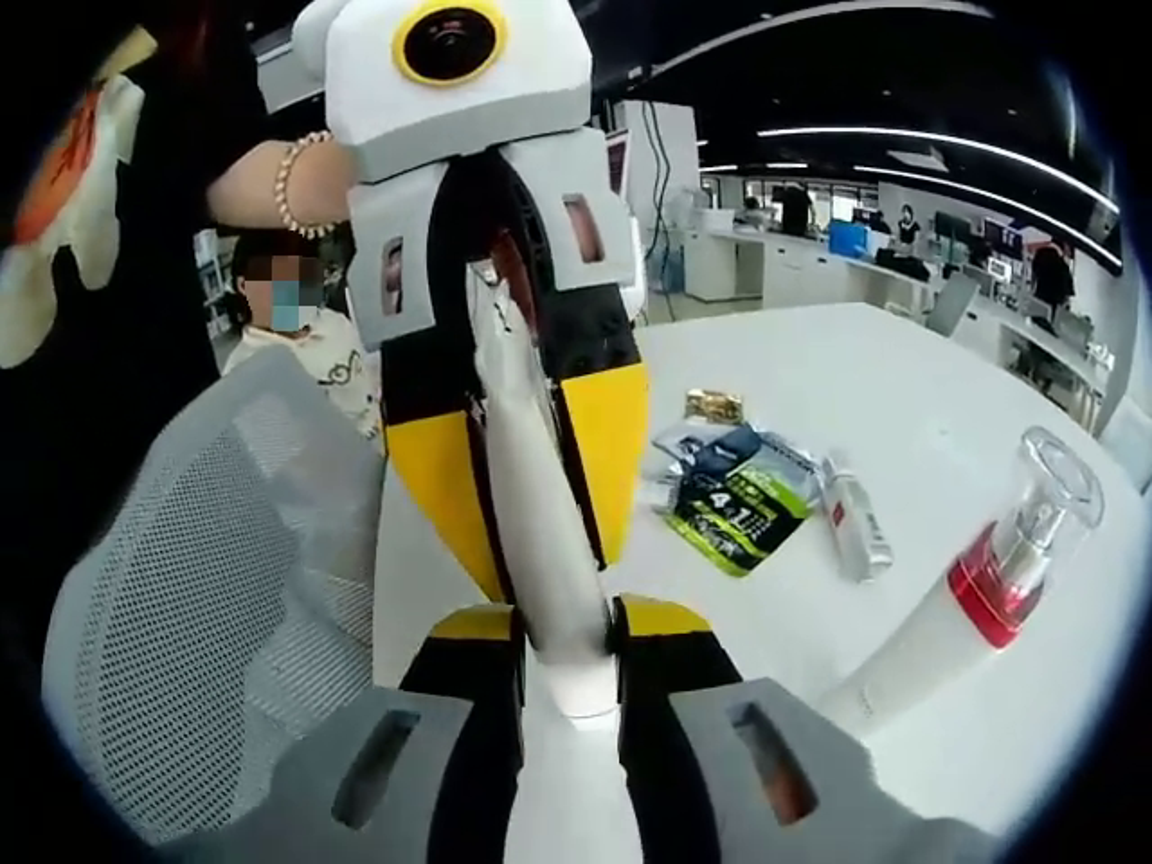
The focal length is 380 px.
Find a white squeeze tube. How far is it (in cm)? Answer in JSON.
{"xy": [549, 558], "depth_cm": 8.3}
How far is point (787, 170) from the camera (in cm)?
368.4
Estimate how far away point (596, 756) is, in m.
0.133
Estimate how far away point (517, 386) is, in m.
0.081
